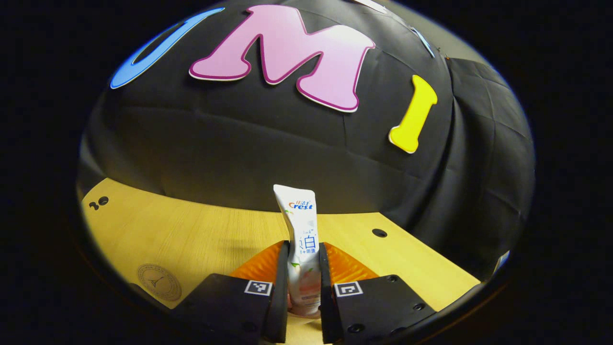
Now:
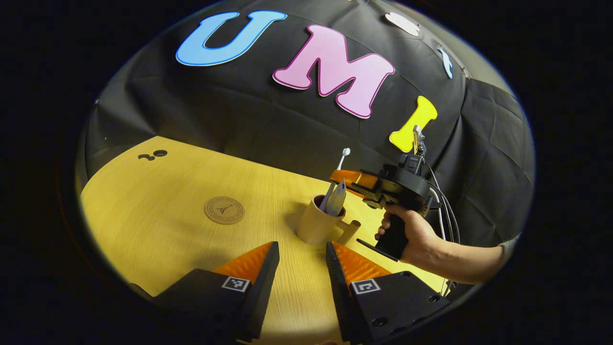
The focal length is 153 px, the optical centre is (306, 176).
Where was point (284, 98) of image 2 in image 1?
[210, 99]
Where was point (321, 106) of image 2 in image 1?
[274, 101]
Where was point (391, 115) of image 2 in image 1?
[385, 105]
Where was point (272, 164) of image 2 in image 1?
[226, 204]
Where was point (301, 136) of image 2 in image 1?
[254, 157]
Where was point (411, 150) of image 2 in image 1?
[417, 149]
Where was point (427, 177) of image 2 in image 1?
[438, 178]
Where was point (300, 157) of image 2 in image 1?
[261, 189]
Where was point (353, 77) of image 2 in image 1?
[319, 52]
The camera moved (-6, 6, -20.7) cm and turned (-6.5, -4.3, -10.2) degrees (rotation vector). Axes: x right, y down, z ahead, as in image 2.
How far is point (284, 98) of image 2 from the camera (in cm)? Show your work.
In image 1: (210, 99)
Lens distortion: too large to triangulate
Depth by eye ≈ 41.3 cm
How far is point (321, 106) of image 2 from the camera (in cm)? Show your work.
In image 1: (274, 101)
Lens distortion: too large to triangulate
Depth by eye ≈ 44.7 cm
